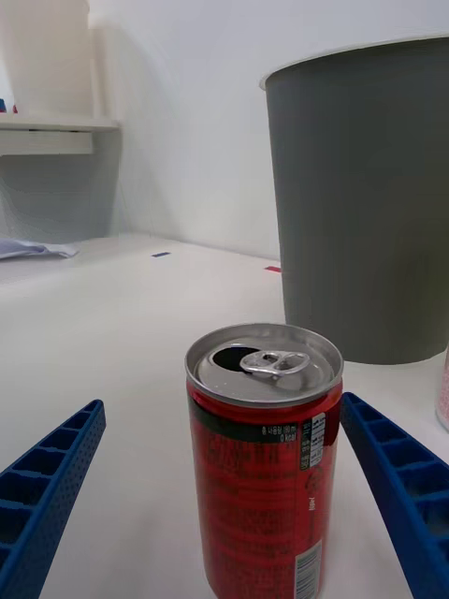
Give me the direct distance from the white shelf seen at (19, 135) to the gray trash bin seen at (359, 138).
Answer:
~81.3 cm
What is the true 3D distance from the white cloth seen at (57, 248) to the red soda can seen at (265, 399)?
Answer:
~72.0 cm
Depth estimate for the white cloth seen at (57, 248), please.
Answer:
~72.3 cm
